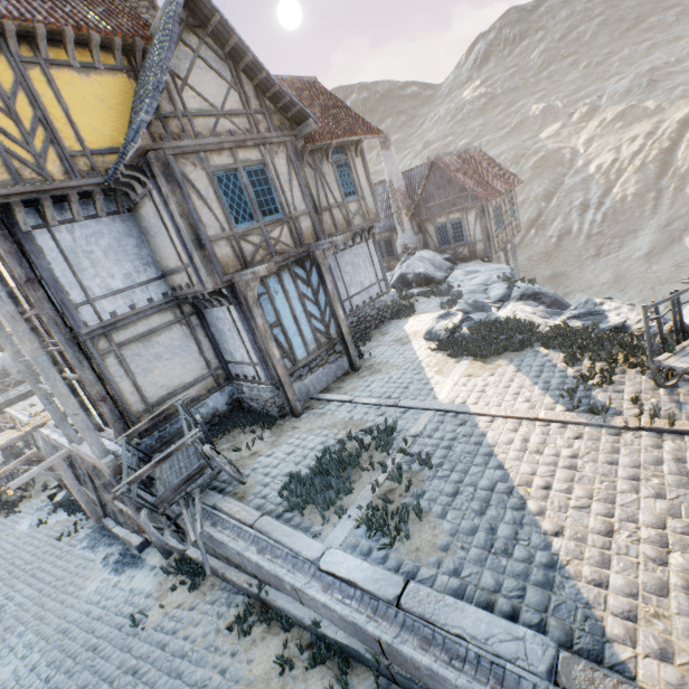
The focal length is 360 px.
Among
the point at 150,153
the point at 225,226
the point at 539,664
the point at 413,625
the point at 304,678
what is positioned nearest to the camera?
the point at 539,664

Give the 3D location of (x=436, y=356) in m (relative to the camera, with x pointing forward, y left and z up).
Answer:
(10.60, -2.74, -0.35)

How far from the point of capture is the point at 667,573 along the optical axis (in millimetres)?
3805

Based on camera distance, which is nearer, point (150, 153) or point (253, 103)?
point (150, 153)

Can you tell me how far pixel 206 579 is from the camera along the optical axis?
826cm

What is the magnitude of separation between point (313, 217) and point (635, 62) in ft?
281

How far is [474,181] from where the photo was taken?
1971 cm

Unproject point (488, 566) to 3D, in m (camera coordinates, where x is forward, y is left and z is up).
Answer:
(4.48, -1.81, -2.80)

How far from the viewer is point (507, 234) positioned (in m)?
21.9

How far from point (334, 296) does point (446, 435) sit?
5386 mm

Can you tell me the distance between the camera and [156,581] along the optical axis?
9.18m

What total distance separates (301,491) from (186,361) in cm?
558

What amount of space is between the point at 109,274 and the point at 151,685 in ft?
28.0

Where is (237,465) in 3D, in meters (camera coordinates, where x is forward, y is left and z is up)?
(8.55, 2.55, -2.90)

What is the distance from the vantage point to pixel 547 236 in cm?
4052

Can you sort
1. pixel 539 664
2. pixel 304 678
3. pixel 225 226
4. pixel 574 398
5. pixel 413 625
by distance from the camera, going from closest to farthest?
pixel 539 664
pixel 413 625
pixel 304 678
pixel 574 398
pixel 225 226

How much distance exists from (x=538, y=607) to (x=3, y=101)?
478 inches

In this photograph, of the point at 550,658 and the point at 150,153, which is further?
the point at 150,153

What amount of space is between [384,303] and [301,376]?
20.6ft

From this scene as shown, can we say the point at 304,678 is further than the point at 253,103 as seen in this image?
No

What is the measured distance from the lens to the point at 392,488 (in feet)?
20.5

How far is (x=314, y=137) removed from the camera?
38.3ft

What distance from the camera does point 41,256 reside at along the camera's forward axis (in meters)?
7.91
